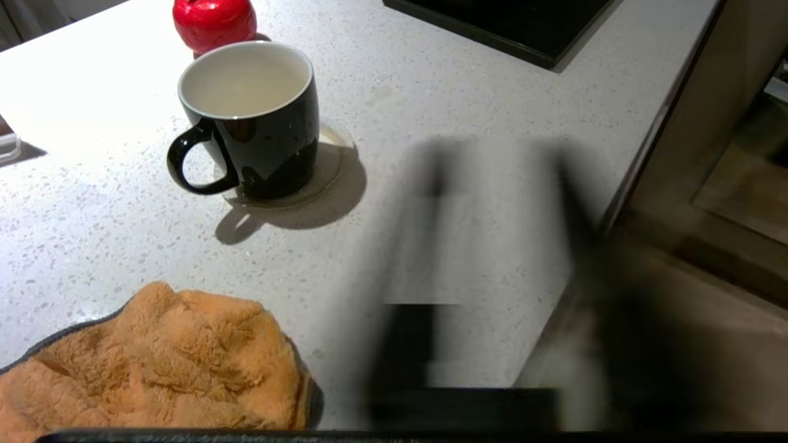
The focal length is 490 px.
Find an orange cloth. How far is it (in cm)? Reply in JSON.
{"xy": [148, 368], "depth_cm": 27.0}
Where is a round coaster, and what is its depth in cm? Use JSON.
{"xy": [329, 159], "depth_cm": 43.5}
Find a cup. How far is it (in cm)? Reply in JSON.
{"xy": [249, 119], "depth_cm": 32.9}
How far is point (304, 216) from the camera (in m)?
0.395
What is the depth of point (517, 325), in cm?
34.3
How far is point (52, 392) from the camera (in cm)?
27.1
